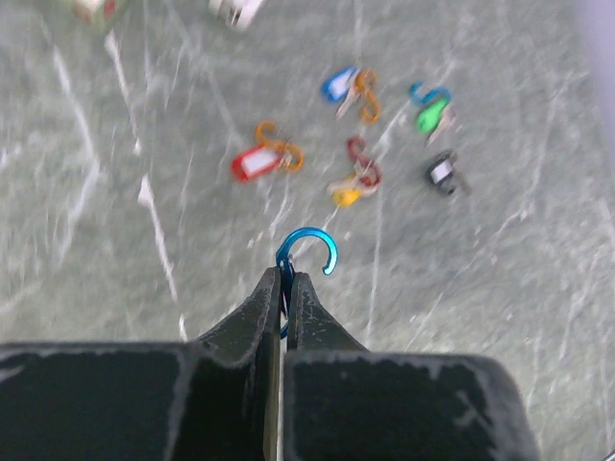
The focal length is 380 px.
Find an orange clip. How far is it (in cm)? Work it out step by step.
Location: (291, 162)
Opposite edges: (258, 125), (300, 167)
Size in pixels = sqrt((300 - 258)^2 + (167 - 125)^2) = 59 px
Real size ≈ 5.2 cm
Depth = focal length * real size / size in pixels = 380 * 5.2 / 59 = 33.5 cm
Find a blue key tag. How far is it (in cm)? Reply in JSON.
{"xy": [336, 86], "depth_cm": 36.3}
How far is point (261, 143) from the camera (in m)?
0.328
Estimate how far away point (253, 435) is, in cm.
6.6
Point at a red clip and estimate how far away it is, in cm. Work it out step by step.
Location: (370, 178)
Opposite edges: (353, 136), (374, 186)
Size in pixels = sqrt((374 - 353)^2 + (186 - 136)^2) = 54 px
Real size ≈ 5.2 cm
Depth = focal length * real size / size in pixels = 380 * 5.2 / 54 = 36.6 cm
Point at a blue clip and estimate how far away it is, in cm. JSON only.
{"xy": [282, 254], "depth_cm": 14.5}
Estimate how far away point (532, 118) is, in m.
0.472
